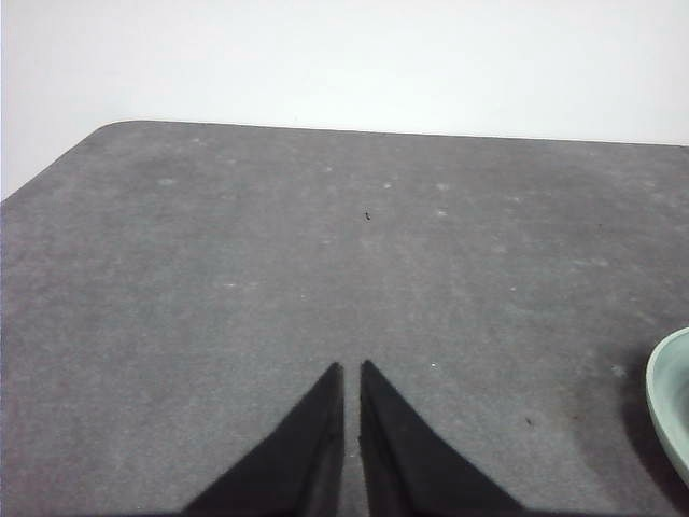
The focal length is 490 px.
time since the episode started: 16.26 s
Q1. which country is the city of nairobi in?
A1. nairobi is in kenya.

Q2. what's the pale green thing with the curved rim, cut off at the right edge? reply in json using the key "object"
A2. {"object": "bowl or similar dish"}

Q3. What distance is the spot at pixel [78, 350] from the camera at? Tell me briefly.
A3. 0.301 metres from the camera.

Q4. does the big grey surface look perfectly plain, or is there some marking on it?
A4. it's mottled, with small pale specks scattered over it.

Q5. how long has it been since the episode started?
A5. it's been 16.26 seconds since the episode started.

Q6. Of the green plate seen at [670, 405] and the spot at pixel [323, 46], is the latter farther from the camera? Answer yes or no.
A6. yes

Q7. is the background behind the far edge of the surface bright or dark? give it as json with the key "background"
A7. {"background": "bright"}

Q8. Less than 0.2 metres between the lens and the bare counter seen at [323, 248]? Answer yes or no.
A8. no

